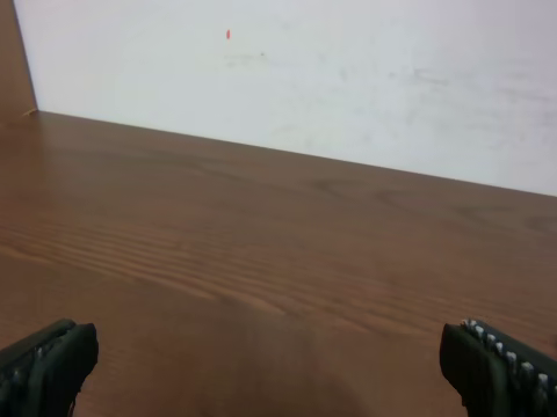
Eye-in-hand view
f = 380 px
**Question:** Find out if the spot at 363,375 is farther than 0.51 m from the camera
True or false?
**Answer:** false

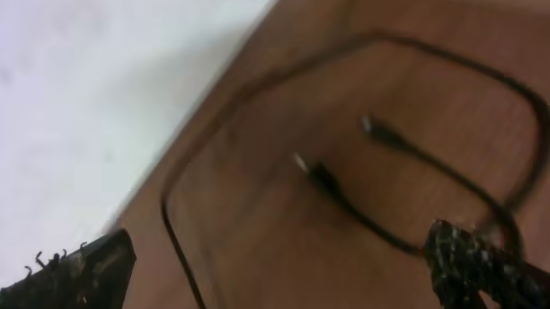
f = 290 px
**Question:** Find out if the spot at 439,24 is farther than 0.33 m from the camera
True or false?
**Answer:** false

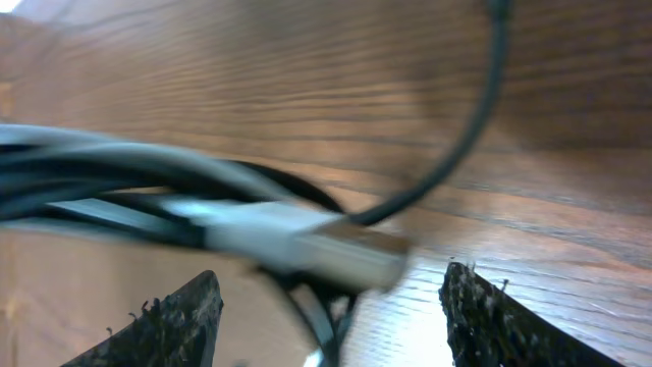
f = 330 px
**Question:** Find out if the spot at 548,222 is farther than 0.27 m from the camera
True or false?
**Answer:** false

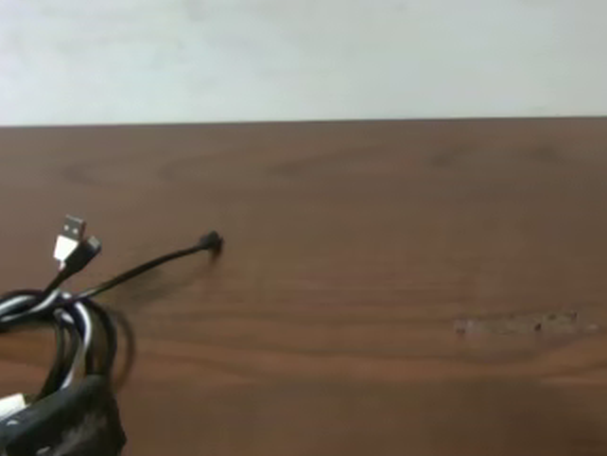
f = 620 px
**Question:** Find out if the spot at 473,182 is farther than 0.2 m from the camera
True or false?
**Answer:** true

